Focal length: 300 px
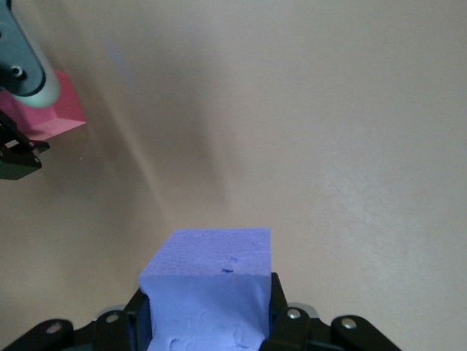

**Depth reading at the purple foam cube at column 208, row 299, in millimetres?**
126 mm

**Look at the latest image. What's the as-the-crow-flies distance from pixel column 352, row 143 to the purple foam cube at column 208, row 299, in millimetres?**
254 mm

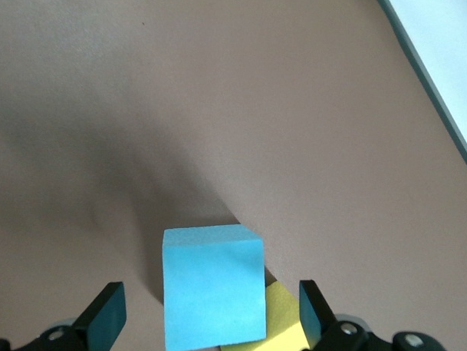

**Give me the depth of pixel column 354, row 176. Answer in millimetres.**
256 mm

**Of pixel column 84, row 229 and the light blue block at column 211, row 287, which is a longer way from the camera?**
Pixel column 84, row 229

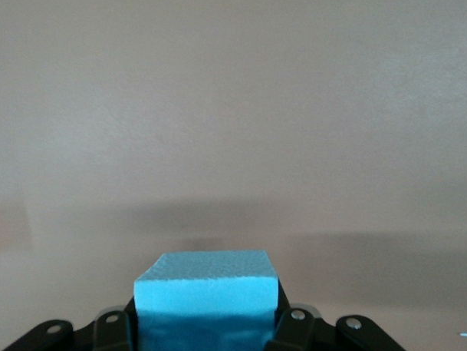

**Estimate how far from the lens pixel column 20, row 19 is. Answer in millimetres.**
339 mm

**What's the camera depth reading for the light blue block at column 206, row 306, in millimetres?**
114 mm

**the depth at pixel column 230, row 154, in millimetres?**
287 mm

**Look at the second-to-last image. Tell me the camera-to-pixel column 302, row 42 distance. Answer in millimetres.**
248 mm

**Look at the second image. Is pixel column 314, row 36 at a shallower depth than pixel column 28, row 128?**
No

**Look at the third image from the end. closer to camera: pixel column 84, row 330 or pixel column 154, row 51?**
Pixel column 84, row 330

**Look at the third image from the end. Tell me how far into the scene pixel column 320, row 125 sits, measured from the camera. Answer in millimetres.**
320 mm

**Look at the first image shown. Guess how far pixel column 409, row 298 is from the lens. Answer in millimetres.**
337 mm

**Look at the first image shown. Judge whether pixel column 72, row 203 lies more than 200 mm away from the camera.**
Yes

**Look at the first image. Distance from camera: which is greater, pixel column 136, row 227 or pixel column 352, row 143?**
Pixel column 136, row 227

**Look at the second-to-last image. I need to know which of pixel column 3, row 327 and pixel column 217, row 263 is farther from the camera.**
Pixel column 3, row 327

